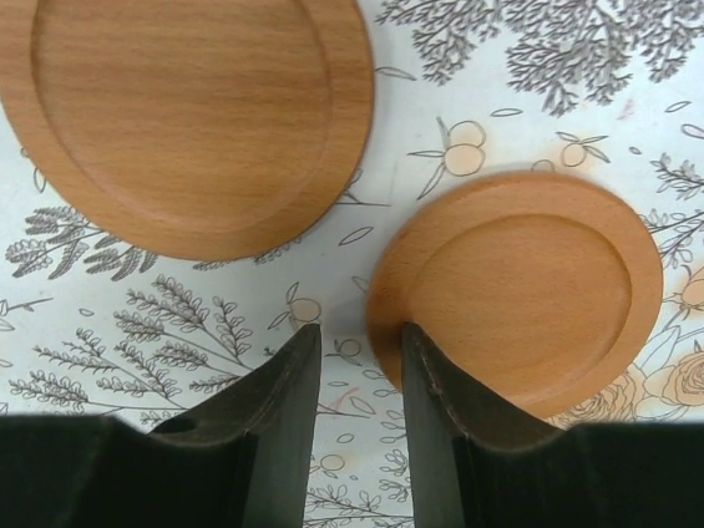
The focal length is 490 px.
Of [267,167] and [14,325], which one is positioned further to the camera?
[14,325]

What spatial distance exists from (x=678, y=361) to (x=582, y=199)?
0.262ft

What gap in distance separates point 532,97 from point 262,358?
11.3 cm

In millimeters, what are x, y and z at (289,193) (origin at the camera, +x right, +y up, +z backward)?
(-16, 19, -130)

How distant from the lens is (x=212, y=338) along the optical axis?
15.9 centimetres

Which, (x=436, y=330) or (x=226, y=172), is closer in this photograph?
(x=226, y=172)

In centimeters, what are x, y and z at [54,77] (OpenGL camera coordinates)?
(-7.1, 4.4, -11.7)

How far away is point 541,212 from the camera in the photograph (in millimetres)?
134

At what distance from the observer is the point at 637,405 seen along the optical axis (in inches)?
6.86

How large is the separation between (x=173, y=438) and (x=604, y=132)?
12.6cm

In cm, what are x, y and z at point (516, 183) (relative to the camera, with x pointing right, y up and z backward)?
(4.4, 2.1, -13.0)

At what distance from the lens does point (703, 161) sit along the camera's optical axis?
0.437ft

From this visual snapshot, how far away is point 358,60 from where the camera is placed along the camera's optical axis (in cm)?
11.5

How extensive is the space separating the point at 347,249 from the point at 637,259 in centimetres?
8.5

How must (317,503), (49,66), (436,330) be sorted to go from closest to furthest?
(49,66) → (436,330) → (317,503)

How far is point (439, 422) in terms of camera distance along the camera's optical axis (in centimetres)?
7.7

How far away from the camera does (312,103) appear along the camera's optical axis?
120 millimetres

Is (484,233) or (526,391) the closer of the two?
(484,233)

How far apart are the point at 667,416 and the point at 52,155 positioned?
21.7cm

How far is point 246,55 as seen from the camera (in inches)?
4.54

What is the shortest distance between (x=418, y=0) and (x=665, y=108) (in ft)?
0.234

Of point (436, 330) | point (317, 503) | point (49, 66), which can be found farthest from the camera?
point (317, 503)

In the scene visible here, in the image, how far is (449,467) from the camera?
0.061 m
